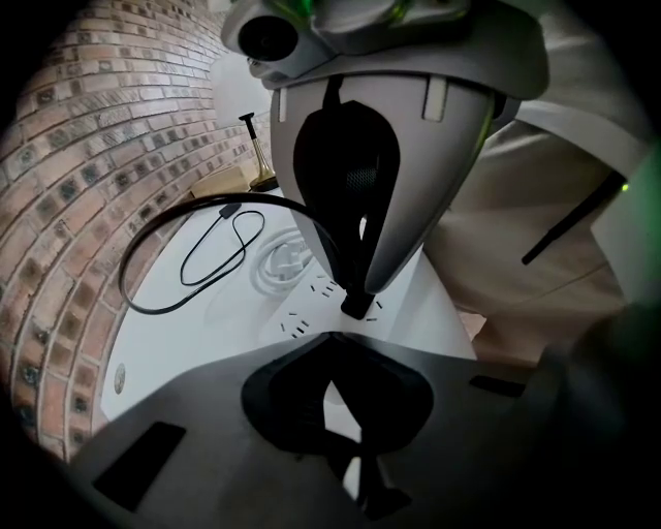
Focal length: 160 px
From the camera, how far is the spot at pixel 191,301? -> around 183 mm
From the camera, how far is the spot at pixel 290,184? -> around 94 mm
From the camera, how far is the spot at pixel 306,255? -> around 165 mm
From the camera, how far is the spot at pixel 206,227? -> around 333 mm
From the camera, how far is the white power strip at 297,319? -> around 123 mm
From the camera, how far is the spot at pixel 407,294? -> around 146 mm
